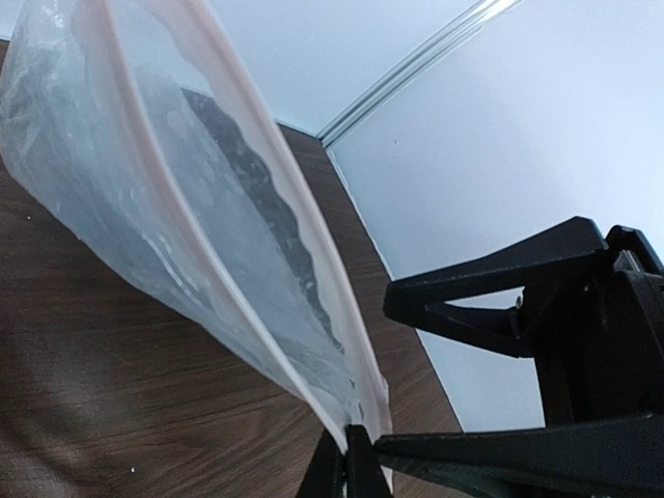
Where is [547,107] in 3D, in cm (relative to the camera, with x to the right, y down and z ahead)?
(34.6, -25.4, 47.6)

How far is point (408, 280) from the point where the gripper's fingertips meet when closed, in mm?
53

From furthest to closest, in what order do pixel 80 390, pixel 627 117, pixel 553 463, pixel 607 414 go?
pixel 627 117, pixel 80 390, pixel 607 414, pixel 553 463

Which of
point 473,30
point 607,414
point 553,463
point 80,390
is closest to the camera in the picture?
point 553,463

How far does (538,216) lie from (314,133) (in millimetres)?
457

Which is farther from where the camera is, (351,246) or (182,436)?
(351,246)

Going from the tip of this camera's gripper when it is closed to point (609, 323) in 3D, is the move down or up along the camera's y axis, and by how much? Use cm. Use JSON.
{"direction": "up", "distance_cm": 3.2}

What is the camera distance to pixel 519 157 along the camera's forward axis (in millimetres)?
506

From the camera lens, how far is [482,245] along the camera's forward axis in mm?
536

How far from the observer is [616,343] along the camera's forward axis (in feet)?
0.280

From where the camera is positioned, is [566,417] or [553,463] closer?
[553,463]

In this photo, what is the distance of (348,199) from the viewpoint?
0.602 meters

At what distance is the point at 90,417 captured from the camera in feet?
0.535

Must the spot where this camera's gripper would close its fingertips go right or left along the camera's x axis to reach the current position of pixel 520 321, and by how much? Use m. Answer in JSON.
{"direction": "right", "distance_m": 0.073}

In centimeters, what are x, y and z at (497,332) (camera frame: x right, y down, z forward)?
(6.3, 3.0, 12.9)

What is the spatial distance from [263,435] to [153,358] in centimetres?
10.6

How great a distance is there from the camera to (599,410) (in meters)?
0.087

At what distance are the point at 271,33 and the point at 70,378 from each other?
48.6 centimetres

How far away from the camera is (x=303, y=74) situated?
0.528m

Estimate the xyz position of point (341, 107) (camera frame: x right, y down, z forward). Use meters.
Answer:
(0.002, -0.300, 0.645)

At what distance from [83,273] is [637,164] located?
68.9cm

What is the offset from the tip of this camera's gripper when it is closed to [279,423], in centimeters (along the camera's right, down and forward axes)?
(-5.3, 8.6, 17.7)

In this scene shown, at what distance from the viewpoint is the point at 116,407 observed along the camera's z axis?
0.591 ft

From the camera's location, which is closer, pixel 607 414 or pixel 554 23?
pixel 607 414

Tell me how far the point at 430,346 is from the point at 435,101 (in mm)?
443

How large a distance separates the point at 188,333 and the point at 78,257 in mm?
105

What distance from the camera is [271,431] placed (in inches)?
10.25
